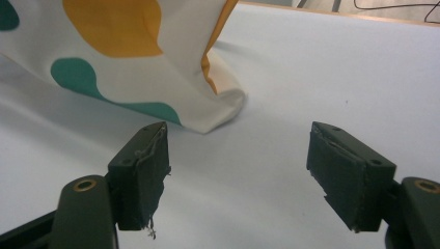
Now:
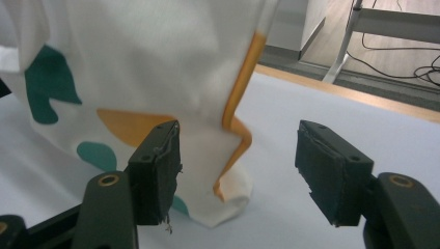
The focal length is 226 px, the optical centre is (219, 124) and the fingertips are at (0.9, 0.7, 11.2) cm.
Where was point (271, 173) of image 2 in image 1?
[267, 83]
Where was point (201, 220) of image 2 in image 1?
[194, 126]
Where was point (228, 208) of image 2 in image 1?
[222, 109]
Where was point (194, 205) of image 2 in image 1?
[185, 112]
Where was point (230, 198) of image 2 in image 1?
[224, 91]
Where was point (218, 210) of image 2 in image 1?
[211, 113]
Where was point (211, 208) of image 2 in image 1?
[203, 111]
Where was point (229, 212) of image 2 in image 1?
[224, 113]
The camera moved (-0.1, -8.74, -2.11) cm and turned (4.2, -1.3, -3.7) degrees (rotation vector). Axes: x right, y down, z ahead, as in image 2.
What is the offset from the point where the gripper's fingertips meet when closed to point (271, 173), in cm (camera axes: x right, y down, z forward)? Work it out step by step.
Same point in image 1: (267, 83)
Lens distortion: small
Without the rotation = (267, 83) rotated by (-4.2, 1.3, 3.7) degrees = (274, 103)
Parallax in y = 103 - 173 = -70 px
Pixels from centre = 103 - 124 = -21 px
Depth = (focal length * move down - pixels from centre * move ahead) / parallax = (226 * (-8.74) - (-21) * (-2.11)) / (-70) = (-1975.24 - 44.31) / (-70) = -2019.55 / (-70) = 28.9 cm
Right of the camera = (x - centre x) * depth / focal length = (271 - 219) * 28.9 / 226 = 6.6 cm
Down from the camera = (y - centre y) * depth / focal length = (173 - 124) * 28.9 / 226 = 6.3 cm
Offset = (right, down, depth) - fingertips = (6.6, 6.3, 28.9) - (0.9, 0.7, 11.2) = (5.7, 5.6, 17.7) cm
Between the fingers? no
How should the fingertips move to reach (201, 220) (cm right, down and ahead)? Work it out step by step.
Same point in image 1: (194, 126)
Lens distortion: small
Without the rotation = (194, 126) rotated by (-4.2, 1.3, 3.7) degrees = (198, 141)
Parallax in y = 141 - 220 = -79 px
Pixels from centre = 141 - 124 = 17 px
Depth = (focal length * move down - pixels from centre * move ahead) / parallax = (226 * (-8.74) - 17 * (-2.11)) / (-79) = (-1975.24 - (-35.87)) / (-79) = -1939.37 / (-79) = 24.5 cm
Right of the camera = (x - centre x) * depth / focal length = (201 - 219) * 24.5 / 226 = -2.0 cm
Down from the camera = (y - centre y) * depth / focal length = (220 - 124) * 24.5 / 226 = 10.4 cm
Offset = (right, down, depth) - fingertips = (-2.0, 10.4, 24.5) - (0.9, 0.7, 11.2) = (-2.9, 9.7, 13.3) cm
Between the fingers? no
